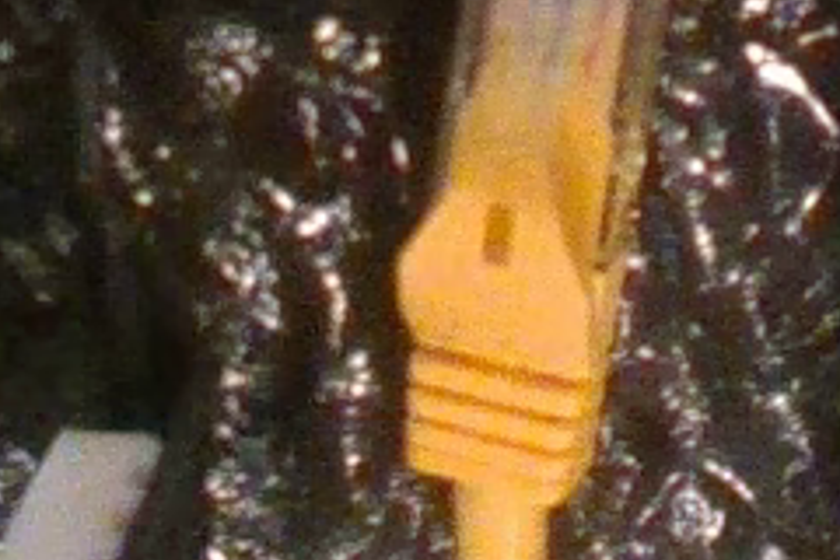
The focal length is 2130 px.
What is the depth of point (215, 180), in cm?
13.6
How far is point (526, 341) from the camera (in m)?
0.131
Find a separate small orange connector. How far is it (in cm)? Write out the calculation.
Location: (509, 274)
Opposite edges: (412, 362), (603, 386)
Apparent span = √((603 − 412)² + (386 − 362)²) = 193 px
Actual span ≈ 1.2 cm
Distance from the camera = focal length × actual span / apparent span = 2130 × 1.2 / 193 = 13.2 cm
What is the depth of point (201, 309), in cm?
13.9
